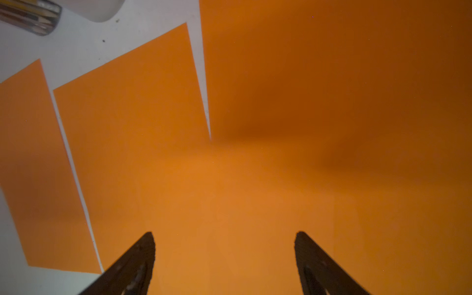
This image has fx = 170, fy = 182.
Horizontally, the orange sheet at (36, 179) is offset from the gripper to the left.
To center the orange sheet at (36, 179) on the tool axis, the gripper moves 31.6 cm left and 7.8 cm down.
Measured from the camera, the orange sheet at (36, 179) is 27.1 cm away.
